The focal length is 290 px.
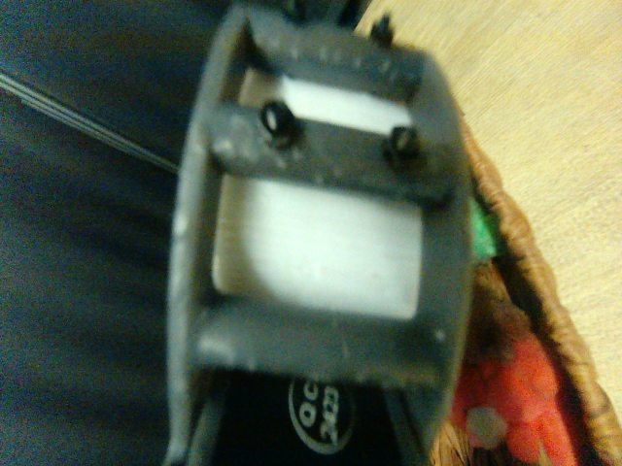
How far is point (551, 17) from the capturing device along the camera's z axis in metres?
0.20

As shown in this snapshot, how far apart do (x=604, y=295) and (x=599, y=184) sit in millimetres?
58

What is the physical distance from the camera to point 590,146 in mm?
165

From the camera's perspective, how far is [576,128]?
6.81 inches

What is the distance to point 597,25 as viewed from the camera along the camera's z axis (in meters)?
0.17

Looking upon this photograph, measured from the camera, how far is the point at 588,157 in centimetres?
16.5

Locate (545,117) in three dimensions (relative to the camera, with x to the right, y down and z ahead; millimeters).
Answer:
(164, -61, 190)

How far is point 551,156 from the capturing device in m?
0.18

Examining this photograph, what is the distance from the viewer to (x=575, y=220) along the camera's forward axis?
16.2 cm

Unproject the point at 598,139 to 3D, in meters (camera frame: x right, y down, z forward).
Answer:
(0.172, -0.042, 0.163)

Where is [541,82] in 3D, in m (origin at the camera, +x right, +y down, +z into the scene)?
(0.169, -0.088, 0.197)

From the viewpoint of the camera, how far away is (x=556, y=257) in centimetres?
16.6

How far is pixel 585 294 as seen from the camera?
150mm
